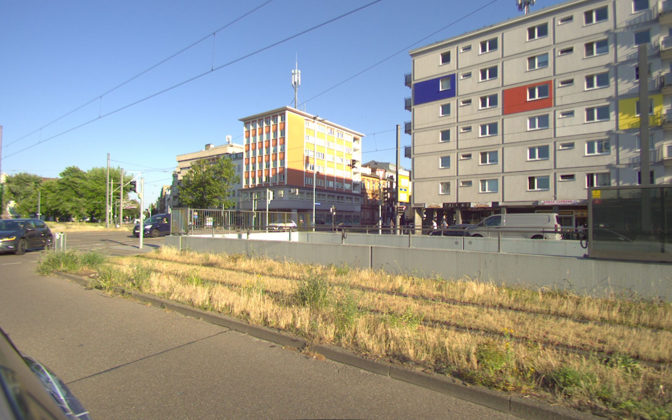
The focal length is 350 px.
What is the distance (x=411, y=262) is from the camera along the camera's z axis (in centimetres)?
826

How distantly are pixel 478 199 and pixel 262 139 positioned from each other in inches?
1831

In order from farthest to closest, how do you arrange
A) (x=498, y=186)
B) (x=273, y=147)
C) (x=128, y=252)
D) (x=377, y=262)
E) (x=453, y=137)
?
(x=273, y=147) > (x=453, y=137) > (x=498, y=186) > (x=128, y=252) > (x=377, y=262)

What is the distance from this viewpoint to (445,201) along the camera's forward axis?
3781cm

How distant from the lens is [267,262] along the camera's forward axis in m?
10.3

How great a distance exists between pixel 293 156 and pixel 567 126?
4616 cm

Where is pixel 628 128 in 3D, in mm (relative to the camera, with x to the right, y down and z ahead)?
(24395, -6416, 28602)

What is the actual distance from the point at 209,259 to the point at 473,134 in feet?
106

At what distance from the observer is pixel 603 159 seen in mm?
29531

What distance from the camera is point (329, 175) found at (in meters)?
76.9

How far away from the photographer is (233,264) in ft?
35.2

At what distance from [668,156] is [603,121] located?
17.0 feet

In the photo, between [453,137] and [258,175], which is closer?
[453,137]

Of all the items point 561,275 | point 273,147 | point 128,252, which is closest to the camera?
point 561,275

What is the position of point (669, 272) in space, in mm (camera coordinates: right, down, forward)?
(5415, 982, 5582)

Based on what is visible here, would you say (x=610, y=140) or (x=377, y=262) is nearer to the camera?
(x=377, y=262)

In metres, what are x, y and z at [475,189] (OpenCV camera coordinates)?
(14.88, -1.88, 35.81)

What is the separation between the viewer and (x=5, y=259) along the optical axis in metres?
12.9

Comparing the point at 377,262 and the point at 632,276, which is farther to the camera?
the point at 377,262

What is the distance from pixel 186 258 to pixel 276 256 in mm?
3512

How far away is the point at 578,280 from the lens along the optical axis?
20.6ft

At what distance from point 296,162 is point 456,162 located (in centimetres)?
3728

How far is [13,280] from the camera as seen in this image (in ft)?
27.4
